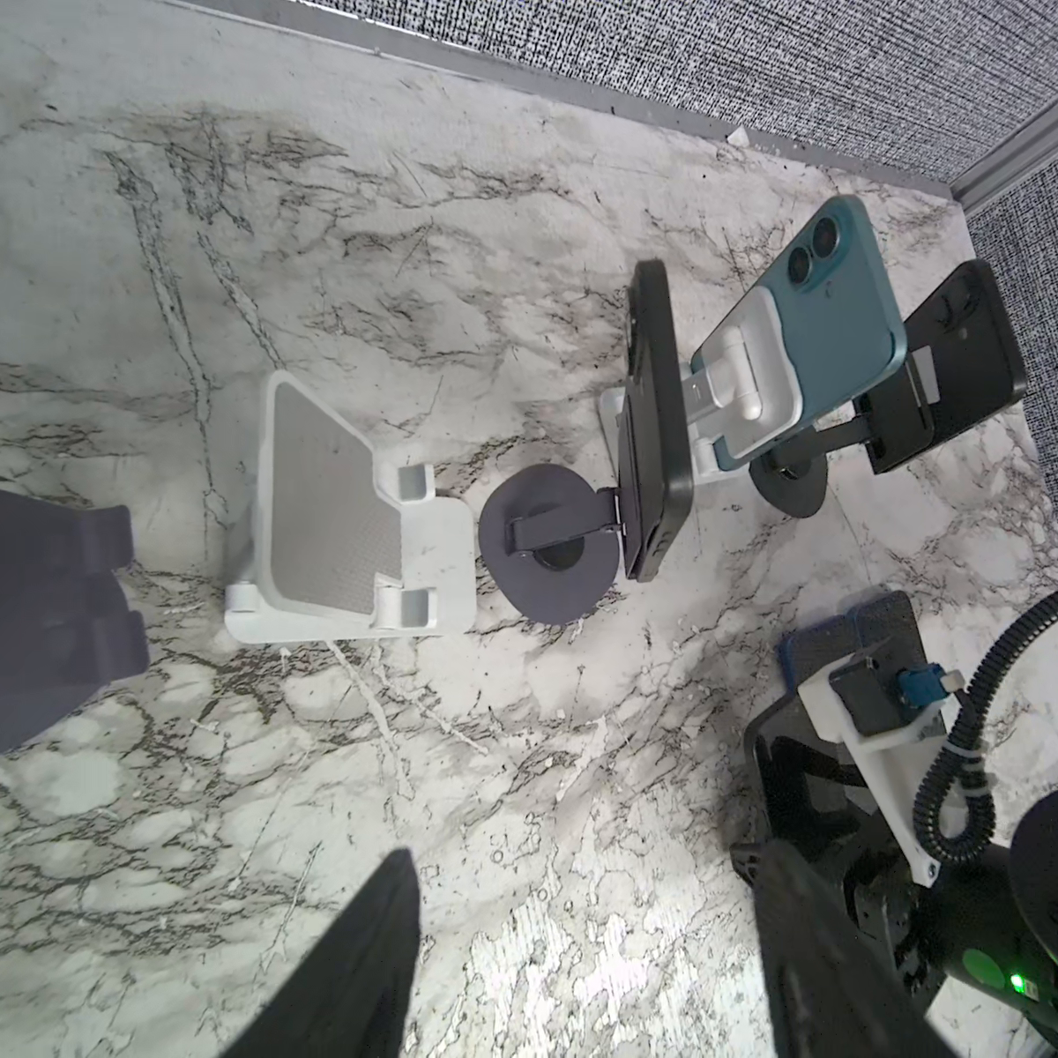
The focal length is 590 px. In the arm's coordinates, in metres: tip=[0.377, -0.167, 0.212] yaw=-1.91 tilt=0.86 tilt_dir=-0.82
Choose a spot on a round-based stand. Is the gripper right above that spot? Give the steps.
Round-based stand: at (552, 582)
Spot straight below the gripper: (363, 778)
Error right in the picture ≈ 0.092 m
Error up in the picture ≈ 0.093 m
Picture right, in the arm's axes = (cos(yaw), sin(yaw)) = (cos(-1.91), sin(-1.91)) = (-0.333, -0.943)
Picture up, in the arm's axes = (-sin(yaw), cos(yaw)) = (0.943, -0.333)
Move = error right × picture right + error up × picture up = 0.092 × (-0.333, -0.943) + 0.093 × (0.943, -0.333) = (0.057, -0.118) m
Target = tip + move = (0.377, -0.167) + (0.057, -0.118) = (0.434, -0.285) m
Length of the move = √(0.057² + (-0.118)²) = 0.131 m
Lined up (within 0.02 m)? 0.131 ≥ 0.02, so no
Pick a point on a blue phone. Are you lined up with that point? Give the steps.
Blue phone: at (828, 280)
Spot straight below the gripper: (363, 778)
Error right in the picture ≈ 0.142 m
Error up in the picture ≈ 0.188 m
Picture right, in the arm's axes = (cos(yaw), sin(yaw)) = (cos(-1.91), sin(-1.91)) = (-0.333, -0.943)
Picture up, in the arm's axes = (-sin(yaw), cos(yaw)) = (0.943, -0.333)
Move = error right × picture right + error up × picture up = 0.142 × (-0.333, -0.943) + 0.188 × (0.943, -0.333) = (0.130, -0.197) m
Target = tip + move = (0.377, -0.167) + (0.130, -0.197) = (0.507, -0.364) m
Length of the move = √(0.130² + (-0.197)²) = 0.236 m
Lined up (within 0.02 m)? 0.236 ≥ 0.02, so no
